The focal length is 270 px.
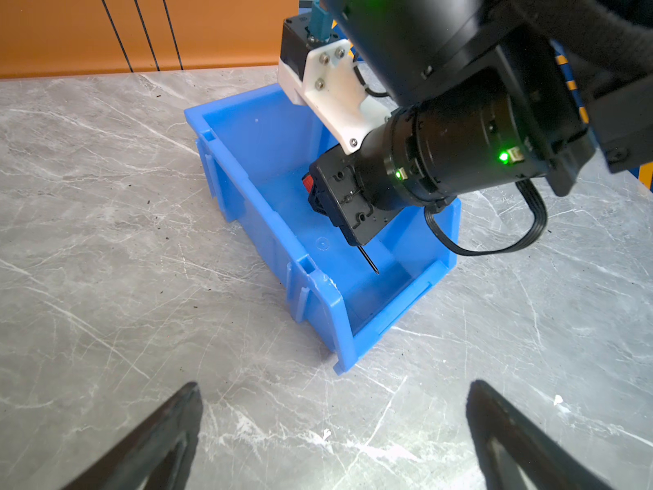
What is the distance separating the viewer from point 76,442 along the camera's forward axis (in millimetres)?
216

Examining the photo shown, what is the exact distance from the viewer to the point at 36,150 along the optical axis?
1.084 feet

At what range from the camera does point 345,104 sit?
199 mm

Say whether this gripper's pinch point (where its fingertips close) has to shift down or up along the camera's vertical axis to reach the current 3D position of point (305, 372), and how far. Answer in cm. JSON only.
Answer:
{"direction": "down", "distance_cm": 6.2}

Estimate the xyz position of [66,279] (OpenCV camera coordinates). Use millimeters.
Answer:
(-243, 30, 269)

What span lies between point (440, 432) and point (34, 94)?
0.605m

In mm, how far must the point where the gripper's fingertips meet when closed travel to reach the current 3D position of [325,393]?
178

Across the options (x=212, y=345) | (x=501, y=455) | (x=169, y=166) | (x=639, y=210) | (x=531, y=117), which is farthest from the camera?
(x=639, y=210)

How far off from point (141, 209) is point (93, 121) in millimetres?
153

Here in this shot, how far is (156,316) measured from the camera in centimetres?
26.5

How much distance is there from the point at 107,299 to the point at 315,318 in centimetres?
19.5

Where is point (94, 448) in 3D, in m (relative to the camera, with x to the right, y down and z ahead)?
(-0.173, 0.143, 0.215)

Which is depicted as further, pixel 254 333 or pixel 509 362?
pixel 509 362

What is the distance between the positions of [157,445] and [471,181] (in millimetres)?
154

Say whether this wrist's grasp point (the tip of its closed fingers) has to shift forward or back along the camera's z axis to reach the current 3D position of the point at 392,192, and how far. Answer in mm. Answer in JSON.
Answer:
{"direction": "forward", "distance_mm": 82}

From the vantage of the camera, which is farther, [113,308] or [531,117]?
[113,308]

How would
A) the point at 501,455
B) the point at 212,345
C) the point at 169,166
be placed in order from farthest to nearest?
the point at 169,166, the point at 212,345, the point at 501,455

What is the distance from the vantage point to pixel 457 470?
0.240m

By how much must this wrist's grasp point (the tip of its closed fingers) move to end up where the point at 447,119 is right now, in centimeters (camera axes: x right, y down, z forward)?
(5.5, -10.6, 3.4)

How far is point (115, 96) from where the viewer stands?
0.390 m

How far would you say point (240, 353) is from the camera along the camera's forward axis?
26.0 centimetres

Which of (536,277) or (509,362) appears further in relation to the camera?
(536,277)

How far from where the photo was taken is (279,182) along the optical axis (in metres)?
0.359

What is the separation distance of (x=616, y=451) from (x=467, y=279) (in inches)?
8.01

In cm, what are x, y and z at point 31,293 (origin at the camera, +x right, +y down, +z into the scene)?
(-26.5, 4.0, 25.9)

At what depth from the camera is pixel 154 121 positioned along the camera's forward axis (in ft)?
1.245

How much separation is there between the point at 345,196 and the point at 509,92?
0.108 meters
